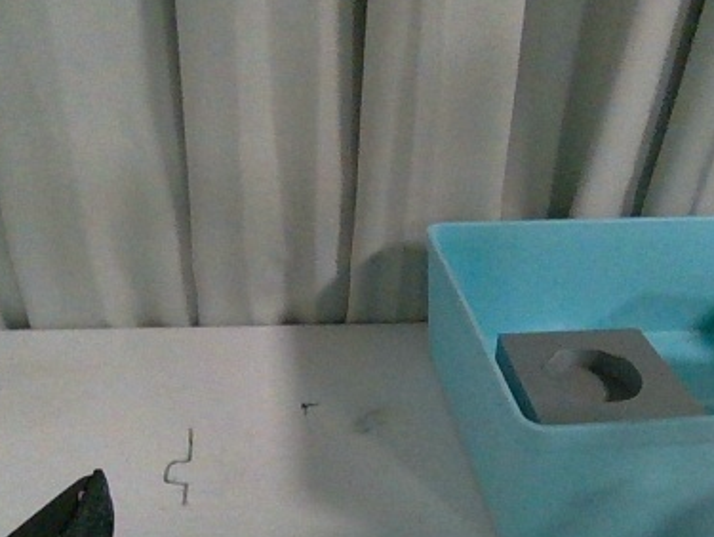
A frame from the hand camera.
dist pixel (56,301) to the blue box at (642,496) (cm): 44
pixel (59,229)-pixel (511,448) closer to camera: pixel (511,448)
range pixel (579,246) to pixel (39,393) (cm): 41
